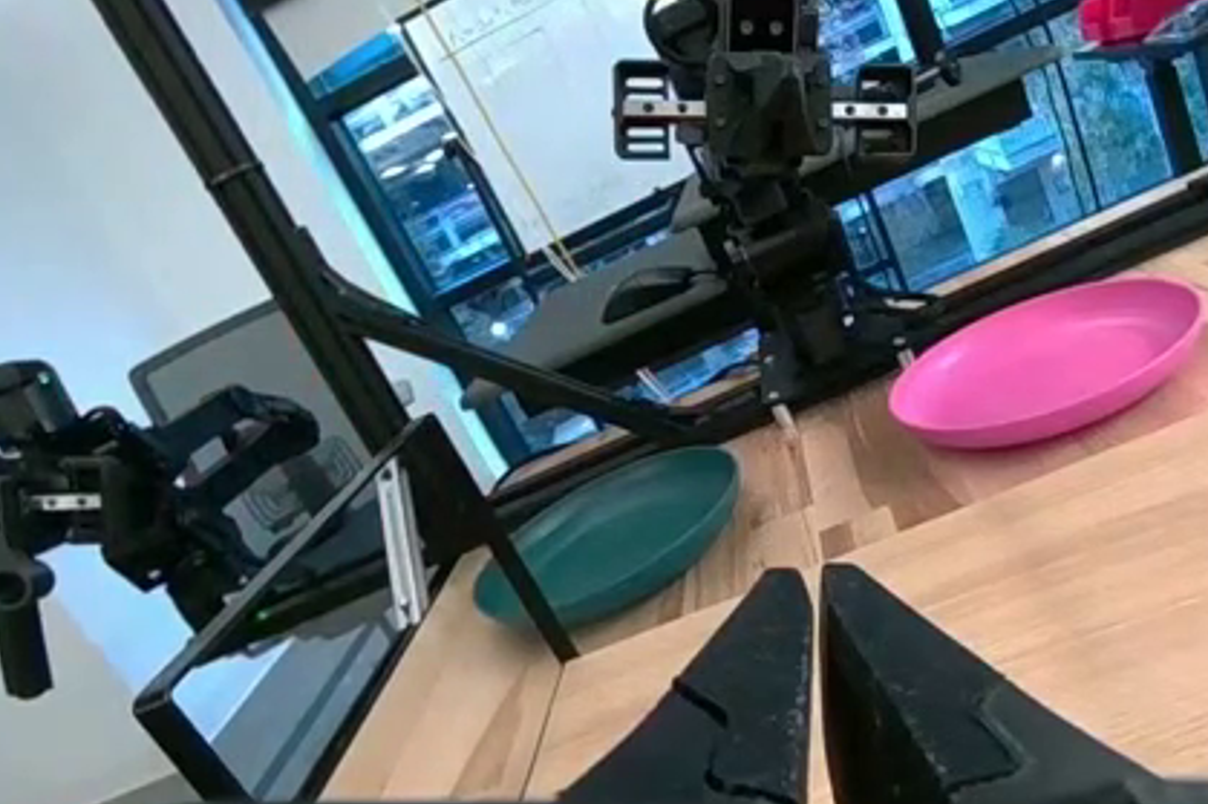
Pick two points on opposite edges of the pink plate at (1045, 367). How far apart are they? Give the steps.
Real size ≈ 19.3 cm
Opposite edges: (893, 417), (1200, 315)
Apparent size = sqrt((1200 - 893)^2 + (417 - 315)^2) = 324 px
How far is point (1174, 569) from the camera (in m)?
0.314
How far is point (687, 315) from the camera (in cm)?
107.8
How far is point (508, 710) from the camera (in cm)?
53.6
